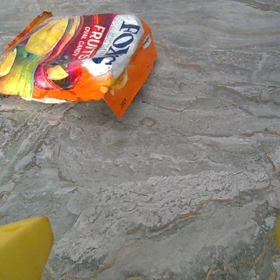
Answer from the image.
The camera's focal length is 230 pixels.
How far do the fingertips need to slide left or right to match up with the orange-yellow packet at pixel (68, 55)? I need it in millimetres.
84 left

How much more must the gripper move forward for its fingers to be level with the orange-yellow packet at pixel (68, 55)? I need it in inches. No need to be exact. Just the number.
6

